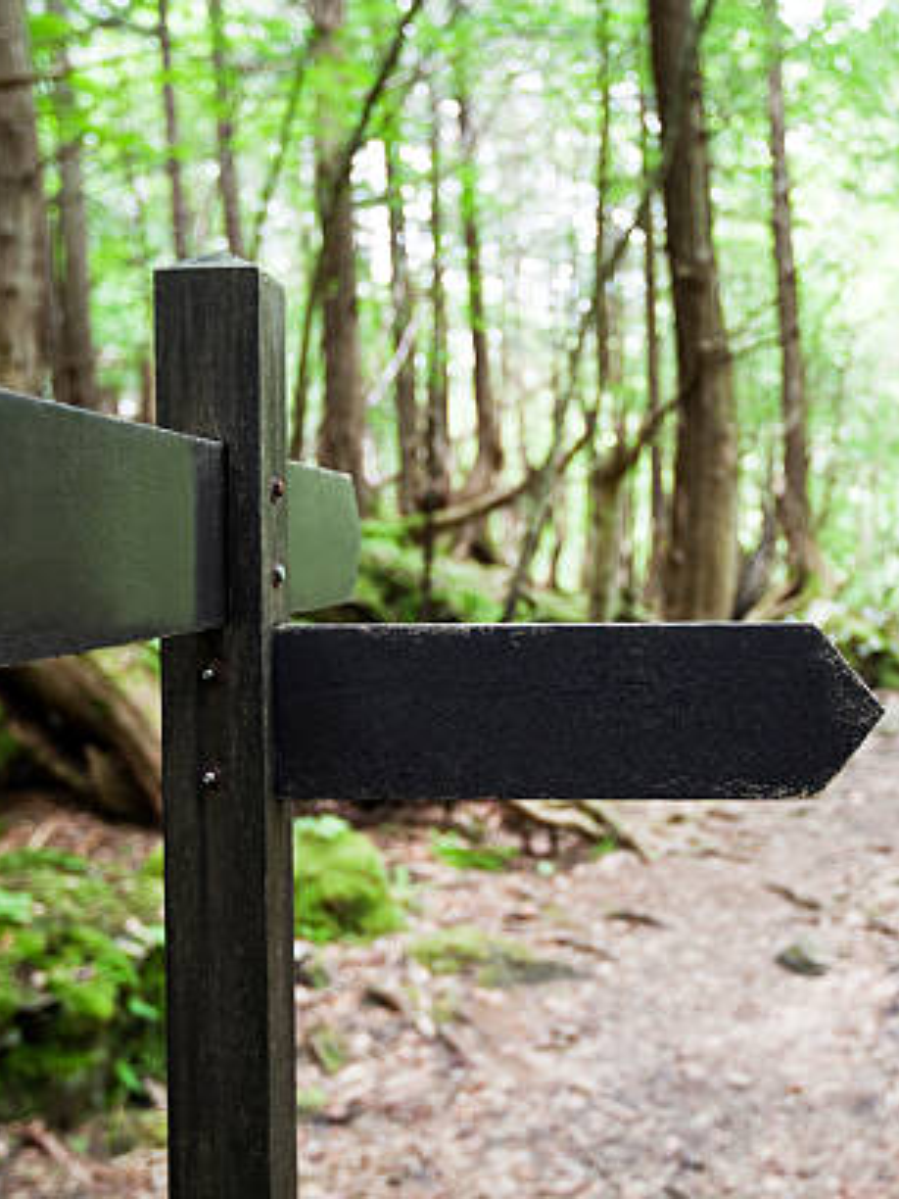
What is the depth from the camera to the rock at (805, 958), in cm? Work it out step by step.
Edge pixels: (780, 949), (824, 974)
Real size across the view: about 26.7 cm
Apparent size = sqrt((824 - 780)^2 + (974 - 949)^2) = 51 px
Focal length: about 1100 px
Distance from the camera = focal length * real size / apparent size = 1100 * 26.7 / 51 = 575.9 cm
